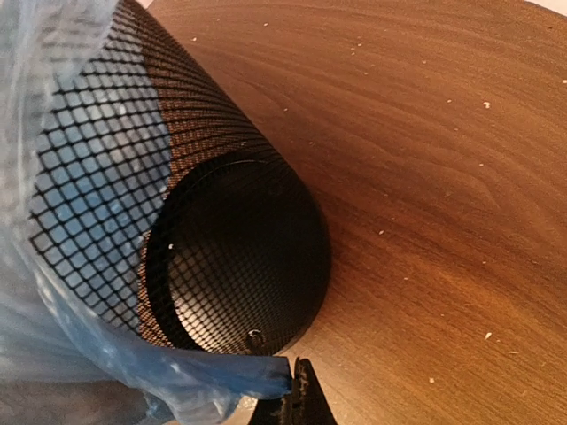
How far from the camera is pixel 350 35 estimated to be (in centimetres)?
27.0

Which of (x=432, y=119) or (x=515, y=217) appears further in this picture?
(x=432, y=119)

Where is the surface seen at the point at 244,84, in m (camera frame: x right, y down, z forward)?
(-0.048, -0.141, 0.314)

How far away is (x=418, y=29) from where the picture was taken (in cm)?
23.7

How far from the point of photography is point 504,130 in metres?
0.183

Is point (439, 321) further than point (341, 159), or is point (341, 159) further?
point (341, 159)

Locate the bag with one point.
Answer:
(221,372)

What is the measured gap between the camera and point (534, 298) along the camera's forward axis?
0.147 meters

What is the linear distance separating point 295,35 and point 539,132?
0.268 m

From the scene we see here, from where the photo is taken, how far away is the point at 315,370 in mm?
201

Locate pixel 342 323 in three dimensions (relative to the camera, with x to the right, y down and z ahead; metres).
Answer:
(0.039, 0.081, 0.203)

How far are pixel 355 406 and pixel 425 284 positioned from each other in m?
0.101

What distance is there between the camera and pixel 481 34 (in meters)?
0.207

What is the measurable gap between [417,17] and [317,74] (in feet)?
0.407

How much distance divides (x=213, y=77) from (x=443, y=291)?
34.1 centimetres

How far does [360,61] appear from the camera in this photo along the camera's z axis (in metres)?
0.256

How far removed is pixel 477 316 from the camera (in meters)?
0.163

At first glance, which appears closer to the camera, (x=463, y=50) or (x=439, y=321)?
(x=439, y=321)

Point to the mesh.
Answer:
[177,177]
